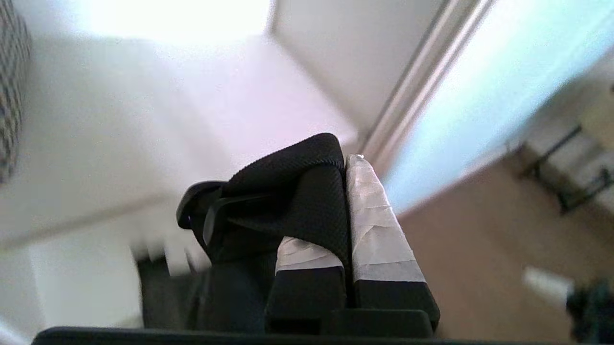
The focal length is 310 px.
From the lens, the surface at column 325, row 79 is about 0.820 meters away.
